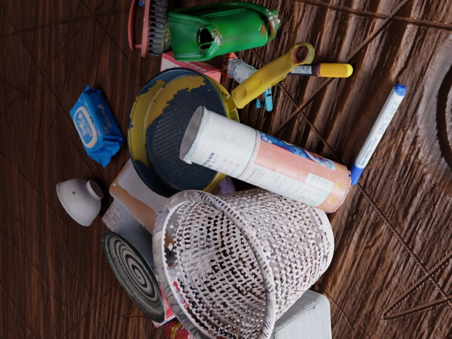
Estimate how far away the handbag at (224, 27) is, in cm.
72.7
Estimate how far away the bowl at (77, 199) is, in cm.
118.4
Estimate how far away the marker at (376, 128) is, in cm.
66.4
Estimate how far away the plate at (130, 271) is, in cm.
87.8
